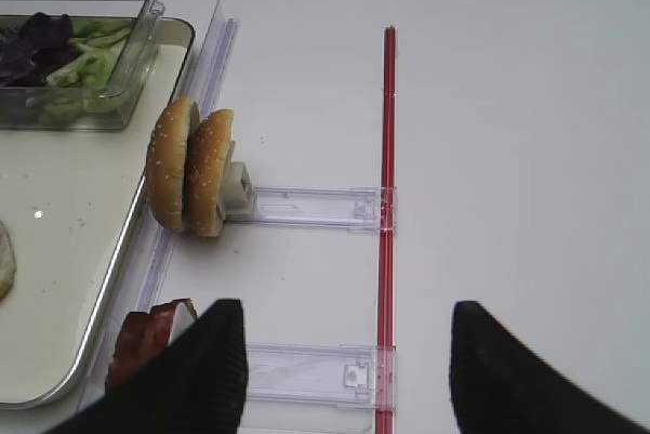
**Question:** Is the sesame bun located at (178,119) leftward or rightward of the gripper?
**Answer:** Going by the photo, left.

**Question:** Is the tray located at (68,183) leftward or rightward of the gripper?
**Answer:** Going by the photo, left.

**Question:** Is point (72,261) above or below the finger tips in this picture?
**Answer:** Point (72,261) appears above the finger tips in the picture.

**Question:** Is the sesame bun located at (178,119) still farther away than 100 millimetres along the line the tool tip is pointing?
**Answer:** yes

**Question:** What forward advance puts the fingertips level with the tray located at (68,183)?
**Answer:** About 11.8 inches along the axis.

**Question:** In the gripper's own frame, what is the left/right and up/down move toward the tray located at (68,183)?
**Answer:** Move the gripper 8.7 inches to the left and 2.9 inches down.

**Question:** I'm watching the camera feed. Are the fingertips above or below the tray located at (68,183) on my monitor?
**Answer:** In the picture, the fingertips are below the tray located at (68,183).

